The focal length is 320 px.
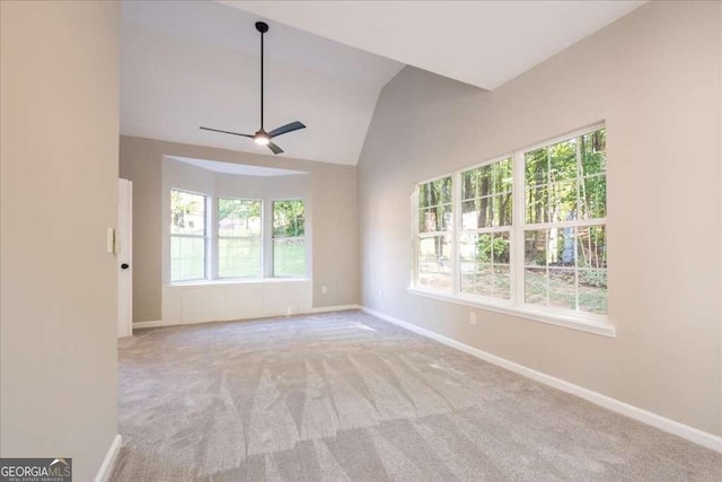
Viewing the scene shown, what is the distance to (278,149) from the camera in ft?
13.4

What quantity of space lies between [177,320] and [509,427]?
4.91 meters

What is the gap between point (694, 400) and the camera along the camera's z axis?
2014 mm

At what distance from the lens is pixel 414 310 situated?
15.2 ft

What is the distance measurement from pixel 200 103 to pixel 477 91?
3847 millimetres

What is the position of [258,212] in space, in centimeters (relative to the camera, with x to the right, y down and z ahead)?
(-207, -57, 650)

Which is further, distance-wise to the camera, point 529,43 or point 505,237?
point 505,237

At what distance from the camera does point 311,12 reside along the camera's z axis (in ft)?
7.32

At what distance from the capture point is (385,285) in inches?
215

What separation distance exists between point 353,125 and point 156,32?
307cm

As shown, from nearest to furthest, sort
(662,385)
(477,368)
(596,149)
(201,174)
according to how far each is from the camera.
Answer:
(662,385)
(596,149)
(477,368)
(201,174)

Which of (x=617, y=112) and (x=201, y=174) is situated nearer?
(x=617, y=112)

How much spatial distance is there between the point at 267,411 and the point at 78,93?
2.22 metres

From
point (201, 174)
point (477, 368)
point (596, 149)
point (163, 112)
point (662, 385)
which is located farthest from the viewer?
point (201, 174)

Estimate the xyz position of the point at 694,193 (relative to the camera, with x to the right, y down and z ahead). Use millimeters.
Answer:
(2096, -298, 2012)

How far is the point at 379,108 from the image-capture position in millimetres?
5551

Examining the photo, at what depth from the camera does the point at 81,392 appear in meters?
1.44

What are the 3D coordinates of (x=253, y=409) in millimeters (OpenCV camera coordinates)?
(-813, 1268, 2414)

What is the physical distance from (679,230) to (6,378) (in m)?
3.35

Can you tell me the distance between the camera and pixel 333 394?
2654mm

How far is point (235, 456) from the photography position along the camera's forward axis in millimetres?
1860

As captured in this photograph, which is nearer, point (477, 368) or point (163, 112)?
point (477, 368)

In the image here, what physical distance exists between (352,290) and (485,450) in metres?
4.59
